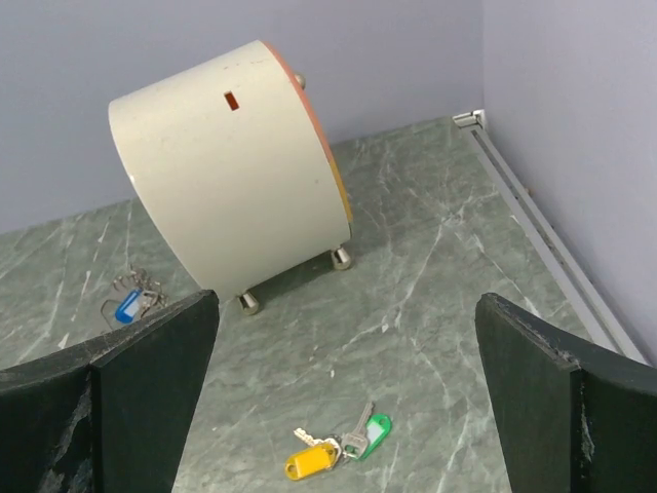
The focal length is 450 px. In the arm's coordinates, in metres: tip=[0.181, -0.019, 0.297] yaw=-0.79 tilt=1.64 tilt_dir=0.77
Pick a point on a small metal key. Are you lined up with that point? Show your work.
Small metal key: at (356, 442)
Where the gripper would land if lowered straight down: below the image
Error right in the image ≈ -0.061 m
Error up in the image ≈ 0.063 m
Image right, in the arm's axes = (cos(yaw), sin(yaw)) = (cos(-0.79), sin(-0.79)) = (0.704, -0.710)
Image up, in the arm's axes = (-sin(yaw), cos(yaw)) = (0.710, 0.704)
Move = error right * image right + error up * image up = -0.061 * (0.704, -0.710) + 0.063 * (0.710, 0.704) = (0.002, 0.088) m
New position = tip + move = (0.181, -0.019) + (0.002, 0.088) = (0.183, 0.069) m
Distance to move = sqrt(0.002^2 + 0.088^2) = 0.088 m
Lined up (within 0.02 m)? 0.088 >= 0.02, so no
